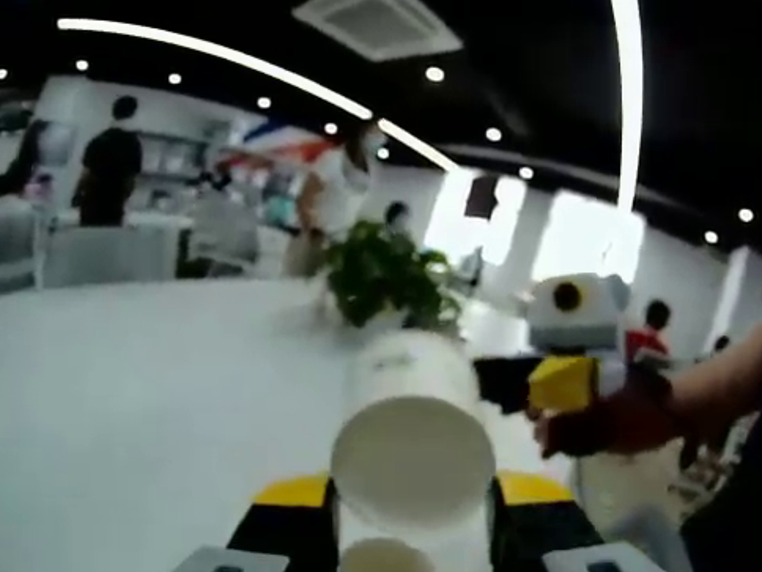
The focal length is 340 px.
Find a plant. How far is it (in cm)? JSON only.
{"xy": [378, 271], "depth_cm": 74.2}
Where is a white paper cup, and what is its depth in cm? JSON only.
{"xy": [413, 465], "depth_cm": 10.7}
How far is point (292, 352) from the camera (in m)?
0.712
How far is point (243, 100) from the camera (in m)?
3.723
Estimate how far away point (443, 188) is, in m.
5.530
